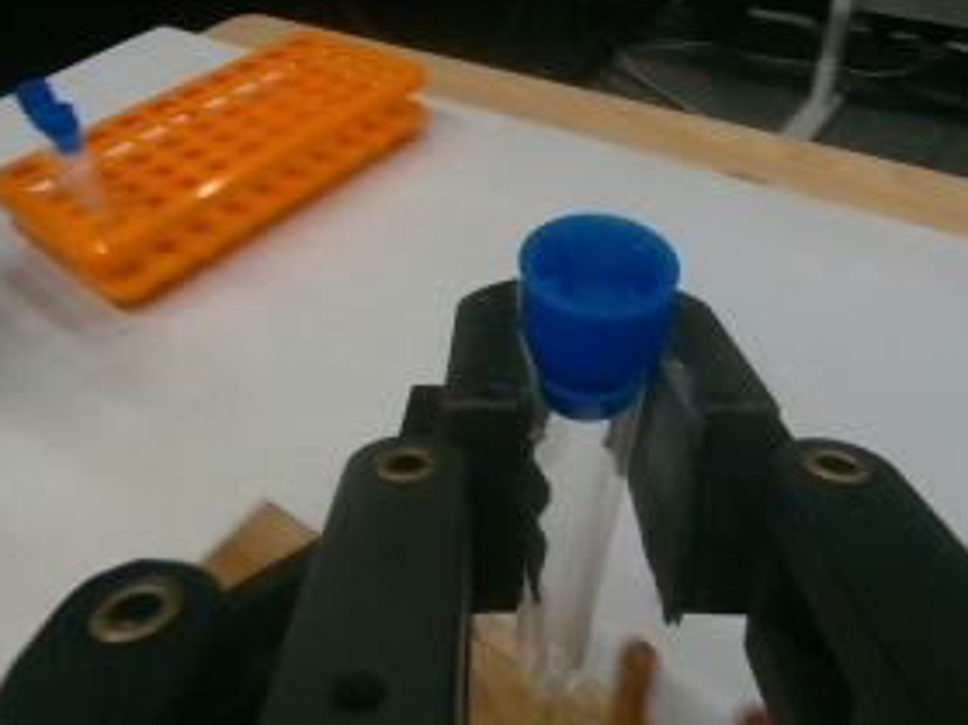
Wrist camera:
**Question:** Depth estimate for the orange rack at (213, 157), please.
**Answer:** 420mm.

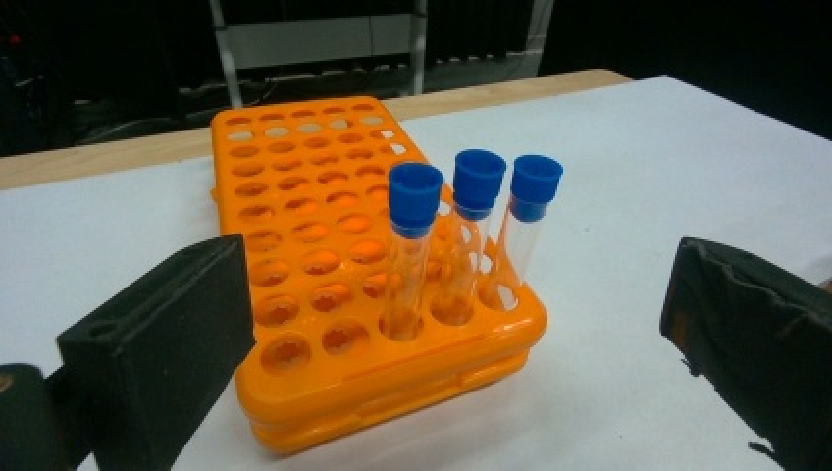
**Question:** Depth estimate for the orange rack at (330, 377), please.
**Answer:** 150mm.

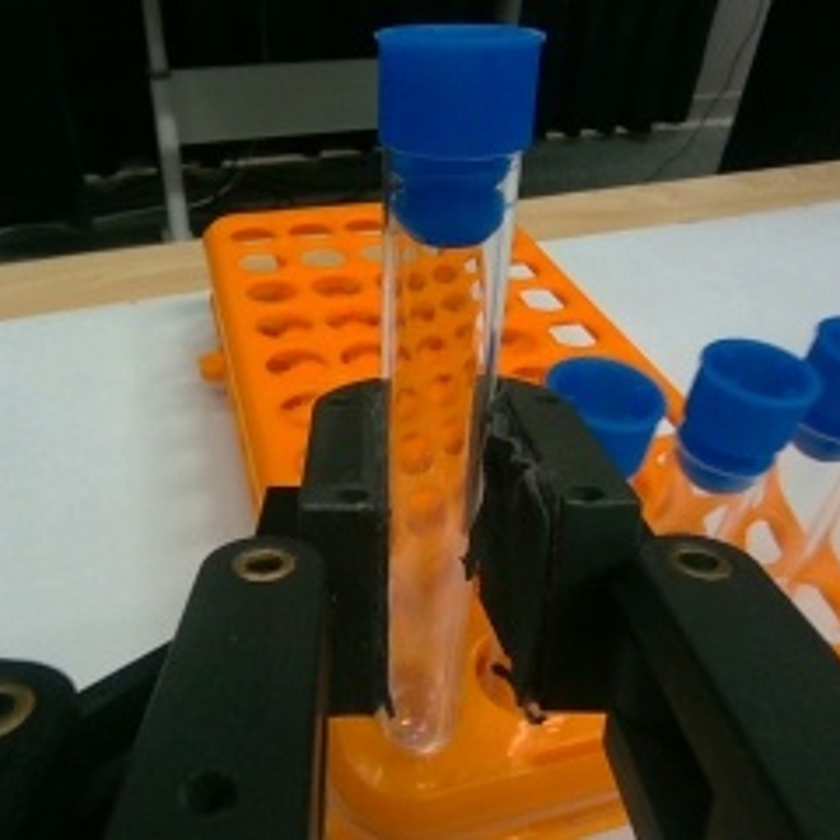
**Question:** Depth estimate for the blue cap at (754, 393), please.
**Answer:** 103mm.

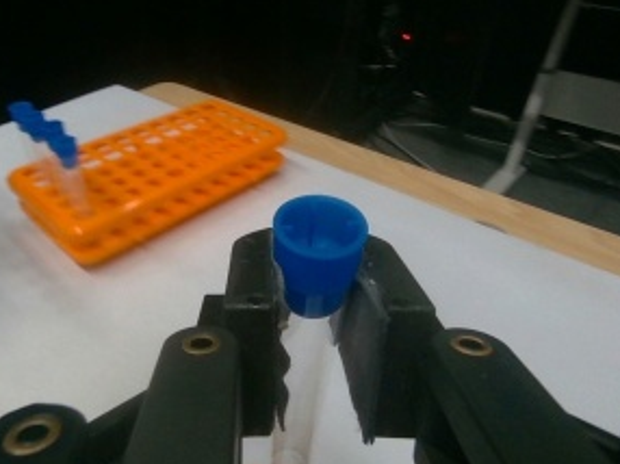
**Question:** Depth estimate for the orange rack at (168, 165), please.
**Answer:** 422mm.

